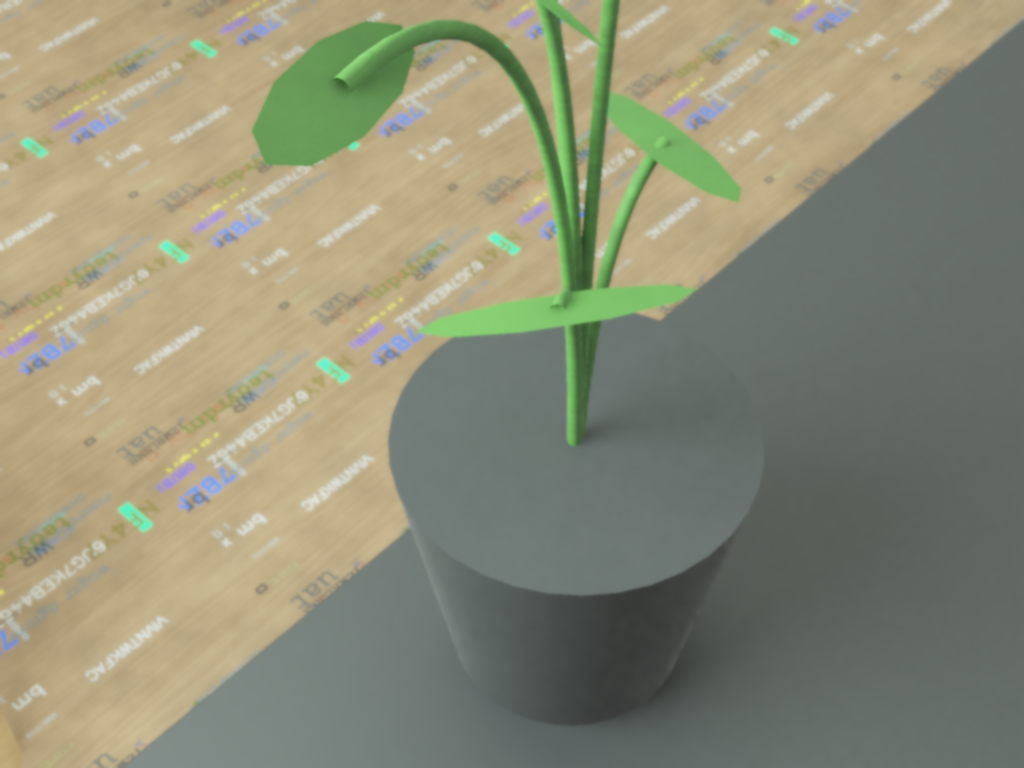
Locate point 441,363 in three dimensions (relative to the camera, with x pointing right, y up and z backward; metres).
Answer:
(-0.022, 0.007, -0.524)

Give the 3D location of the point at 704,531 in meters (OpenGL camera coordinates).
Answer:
(0.056, -0.043, -0.480)

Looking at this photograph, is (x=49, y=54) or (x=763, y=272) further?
(x=49, y=54)

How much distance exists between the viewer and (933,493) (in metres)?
0.620

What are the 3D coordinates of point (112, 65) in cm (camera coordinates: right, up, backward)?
(-48.0, 38.2, -197.1)

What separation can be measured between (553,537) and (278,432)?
3.739 ft

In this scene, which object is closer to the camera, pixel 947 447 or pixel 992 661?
pixel 992 661

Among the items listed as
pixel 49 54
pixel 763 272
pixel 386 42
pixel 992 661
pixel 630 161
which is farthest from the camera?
pixel 49 54

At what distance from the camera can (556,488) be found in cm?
49.1

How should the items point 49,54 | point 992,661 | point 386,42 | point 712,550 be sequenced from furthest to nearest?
point 49,54, point 992,661, point 712,550, point 386,42

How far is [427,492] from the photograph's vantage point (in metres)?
0.490

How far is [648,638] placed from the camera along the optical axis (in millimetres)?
505

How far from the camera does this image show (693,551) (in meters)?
0.475

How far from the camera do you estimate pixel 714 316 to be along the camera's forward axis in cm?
68.1

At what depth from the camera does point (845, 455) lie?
0.632m

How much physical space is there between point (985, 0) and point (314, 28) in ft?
2.749

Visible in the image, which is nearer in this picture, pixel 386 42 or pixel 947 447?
pixel 386 42

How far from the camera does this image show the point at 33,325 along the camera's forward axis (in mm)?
1688

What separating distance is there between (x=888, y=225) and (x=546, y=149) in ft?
1.191

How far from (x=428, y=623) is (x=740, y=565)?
116mm

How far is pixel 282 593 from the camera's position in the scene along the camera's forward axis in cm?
146.9

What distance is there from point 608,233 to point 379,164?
278 mm

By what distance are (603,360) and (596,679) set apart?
0.333 ft
